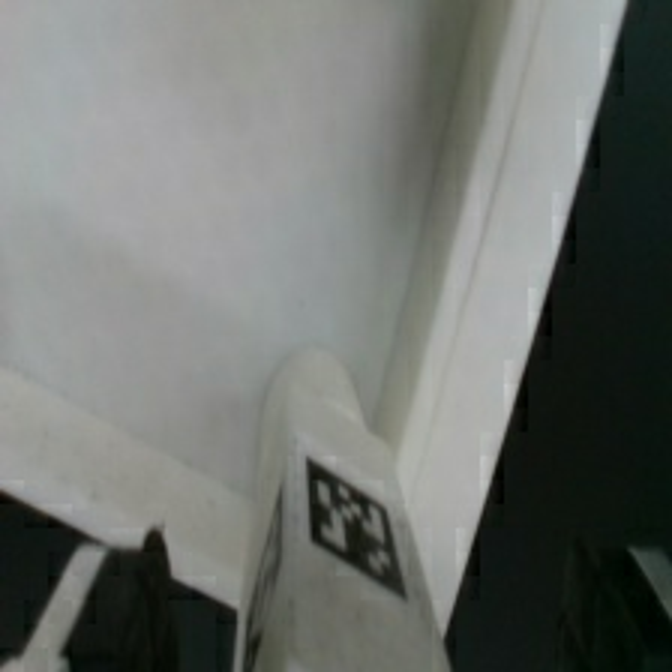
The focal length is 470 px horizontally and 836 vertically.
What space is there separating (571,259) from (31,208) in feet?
0.543

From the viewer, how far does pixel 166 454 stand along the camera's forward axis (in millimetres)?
151

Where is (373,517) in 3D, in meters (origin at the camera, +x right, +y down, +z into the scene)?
(0.007, 0.022, 0.100)

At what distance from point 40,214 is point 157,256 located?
32 millimetres

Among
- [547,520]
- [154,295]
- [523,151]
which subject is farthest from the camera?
[547,520]

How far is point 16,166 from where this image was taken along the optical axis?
0.133 m

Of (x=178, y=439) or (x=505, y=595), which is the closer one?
(x=178, y=439)

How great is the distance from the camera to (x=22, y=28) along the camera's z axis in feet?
0.417

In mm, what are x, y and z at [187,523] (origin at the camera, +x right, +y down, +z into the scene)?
(-43, 31, 135)

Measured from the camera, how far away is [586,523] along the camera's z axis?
17.5 cm

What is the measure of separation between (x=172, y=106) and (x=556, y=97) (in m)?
0.103

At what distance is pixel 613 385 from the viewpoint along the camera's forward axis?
167 mm

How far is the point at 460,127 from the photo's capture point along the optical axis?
0.135 metres

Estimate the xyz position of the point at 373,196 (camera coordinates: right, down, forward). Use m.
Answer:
(0.010, -0.023, 0.145)

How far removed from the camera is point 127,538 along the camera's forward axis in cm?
12.7

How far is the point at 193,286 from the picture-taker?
0.143 meters

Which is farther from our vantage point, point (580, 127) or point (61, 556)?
point (61, 556)

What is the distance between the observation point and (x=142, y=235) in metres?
0.139

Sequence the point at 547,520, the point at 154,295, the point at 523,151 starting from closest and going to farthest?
the point at 523,151
the point at 154,295
the point at 547,520

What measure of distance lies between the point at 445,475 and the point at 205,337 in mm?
76

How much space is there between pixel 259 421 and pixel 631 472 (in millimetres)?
134

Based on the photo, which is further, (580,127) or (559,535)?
(559,535)

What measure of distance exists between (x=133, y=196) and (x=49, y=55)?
0.029m
